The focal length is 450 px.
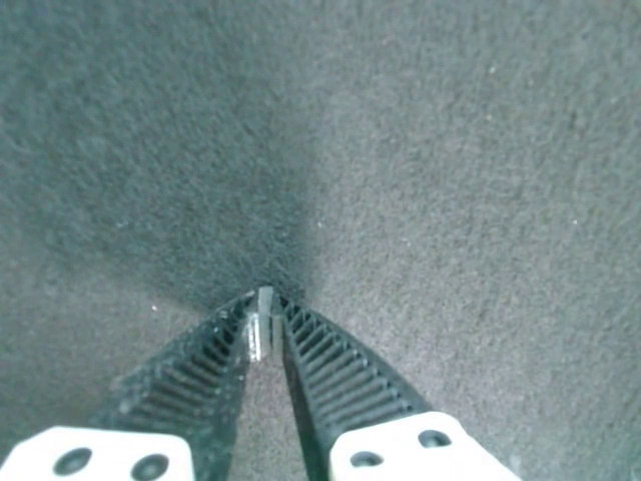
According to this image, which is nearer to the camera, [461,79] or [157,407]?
[157,407]

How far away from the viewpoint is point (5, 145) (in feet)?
0.477

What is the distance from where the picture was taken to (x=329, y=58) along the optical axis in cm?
13.3

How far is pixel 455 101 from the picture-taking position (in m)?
0.134

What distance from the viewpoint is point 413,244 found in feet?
0.475

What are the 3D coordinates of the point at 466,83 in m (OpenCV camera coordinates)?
(0.043, -0.045, 0.133)

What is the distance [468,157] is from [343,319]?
65 mm

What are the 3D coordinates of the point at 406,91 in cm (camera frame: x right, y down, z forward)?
(2.5, -4.3, 13.4)

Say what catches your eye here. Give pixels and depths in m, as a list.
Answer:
- dark table cover (451,150): 0.138 m

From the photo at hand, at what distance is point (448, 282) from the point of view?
14.7 centimetres

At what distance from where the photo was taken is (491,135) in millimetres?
136

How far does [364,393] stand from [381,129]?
0.257 ft

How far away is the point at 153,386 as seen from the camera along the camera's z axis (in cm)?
9.0

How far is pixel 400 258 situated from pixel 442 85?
54mm

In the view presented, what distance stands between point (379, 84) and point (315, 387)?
0.287 feet

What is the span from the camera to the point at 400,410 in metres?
0.089

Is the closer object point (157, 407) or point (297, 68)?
point (157, 407)
